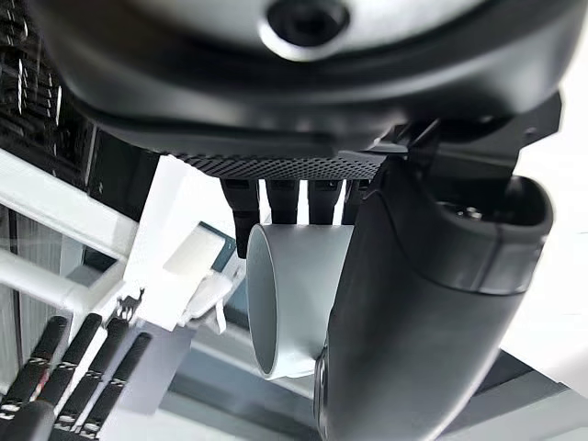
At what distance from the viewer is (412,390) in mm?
67

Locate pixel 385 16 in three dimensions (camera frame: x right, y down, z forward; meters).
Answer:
(0.010, -0.029, 0.038)

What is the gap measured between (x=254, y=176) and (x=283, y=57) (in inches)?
3.25

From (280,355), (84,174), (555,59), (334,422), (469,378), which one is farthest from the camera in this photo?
(84,174)

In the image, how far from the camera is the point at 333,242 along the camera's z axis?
0.145 metres

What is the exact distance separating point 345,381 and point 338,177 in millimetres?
86

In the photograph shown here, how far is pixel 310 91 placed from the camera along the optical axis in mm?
47

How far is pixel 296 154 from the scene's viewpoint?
0.202ft

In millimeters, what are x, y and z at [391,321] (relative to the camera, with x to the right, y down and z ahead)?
(18, 19, 59)

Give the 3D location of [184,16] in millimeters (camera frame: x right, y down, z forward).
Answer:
(-18, -31, 40)

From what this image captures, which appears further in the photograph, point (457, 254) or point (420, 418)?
point (420, 418)

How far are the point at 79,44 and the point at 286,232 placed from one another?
0.114m

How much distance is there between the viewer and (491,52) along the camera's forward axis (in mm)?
40

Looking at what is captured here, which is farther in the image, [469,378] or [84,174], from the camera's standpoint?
[84,174]

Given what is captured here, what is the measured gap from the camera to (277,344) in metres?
0.133

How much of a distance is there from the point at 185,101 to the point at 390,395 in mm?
79

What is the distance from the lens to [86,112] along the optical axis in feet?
0.175

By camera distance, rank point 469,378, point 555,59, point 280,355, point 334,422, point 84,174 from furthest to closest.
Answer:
point 84,174 → point 280,355 → point 334,422 → point 469,378 → point 555,59

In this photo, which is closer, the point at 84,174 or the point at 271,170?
the point at 271,170

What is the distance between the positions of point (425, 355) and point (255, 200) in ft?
0.382

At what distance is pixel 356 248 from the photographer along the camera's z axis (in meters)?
0.070

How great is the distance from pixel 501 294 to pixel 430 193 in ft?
0.070

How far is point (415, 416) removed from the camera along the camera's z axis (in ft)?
0.240
